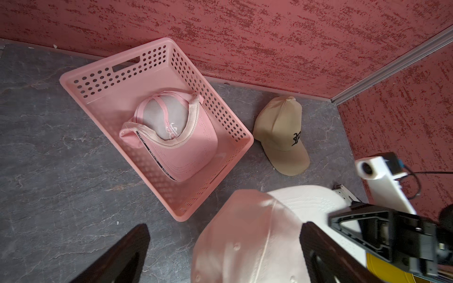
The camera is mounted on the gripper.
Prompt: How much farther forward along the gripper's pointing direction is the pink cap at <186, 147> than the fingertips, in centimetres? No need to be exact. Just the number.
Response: 29

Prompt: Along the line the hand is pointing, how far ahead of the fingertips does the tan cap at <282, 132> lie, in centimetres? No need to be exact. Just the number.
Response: 38

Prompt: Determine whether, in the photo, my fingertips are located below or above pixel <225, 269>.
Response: above

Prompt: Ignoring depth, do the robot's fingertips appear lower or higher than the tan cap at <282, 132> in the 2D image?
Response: lower

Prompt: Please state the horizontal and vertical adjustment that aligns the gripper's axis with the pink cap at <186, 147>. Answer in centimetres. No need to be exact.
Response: 10 left, 11 down

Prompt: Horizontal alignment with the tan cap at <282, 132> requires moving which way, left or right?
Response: right

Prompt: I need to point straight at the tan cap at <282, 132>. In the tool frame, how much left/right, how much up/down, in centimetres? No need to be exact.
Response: 17 right, 11 down

